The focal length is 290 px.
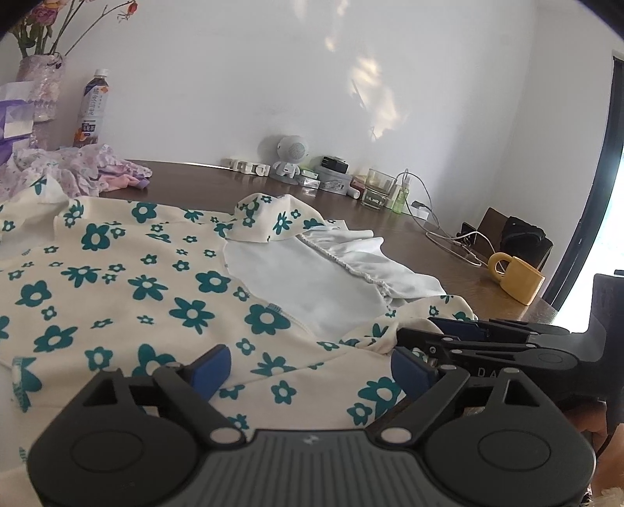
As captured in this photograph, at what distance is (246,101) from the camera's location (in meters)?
0.624

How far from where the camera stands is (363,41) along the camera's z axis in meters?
0.649

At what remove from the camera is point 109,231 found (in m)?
0.215

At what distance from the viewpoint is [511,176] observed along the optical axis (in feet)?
4.233

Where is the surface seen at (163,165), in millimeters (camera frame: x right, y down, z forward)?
(-340, -267, 559)

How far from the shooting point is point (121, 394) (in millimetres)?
69

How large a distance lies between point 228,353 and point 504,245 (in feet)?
4.417

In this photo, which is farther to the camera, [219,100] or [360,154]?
[360,154]

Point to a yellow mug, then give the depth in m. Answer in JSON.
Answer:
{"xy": [517, 279], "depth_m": 0.527}

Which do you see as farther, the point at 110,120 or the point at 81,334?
the point at 110,120

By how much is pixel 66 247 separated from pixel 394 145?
1015 millimetres

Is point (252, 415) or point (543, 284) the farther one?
point (543, 284)

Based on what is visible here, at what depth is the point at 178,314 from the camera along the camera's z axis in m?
0.178

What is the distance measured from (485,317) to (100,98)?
819 millimetres

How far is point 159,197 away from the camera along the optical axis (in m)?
0.370

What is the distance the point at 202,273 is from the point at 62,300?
0.119 meters

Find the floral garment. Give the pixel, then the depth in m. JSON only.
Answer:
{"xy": [129, 289], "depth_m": 0.179}

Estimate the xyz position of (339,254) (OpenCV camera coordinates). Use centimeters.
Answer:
(3.3, -3.6, 36.1)

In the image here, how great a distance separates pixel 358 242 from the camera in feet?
1.278

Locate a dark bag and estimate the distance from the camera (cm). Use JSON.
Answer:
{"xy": [525, 242], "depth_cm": 103.8}
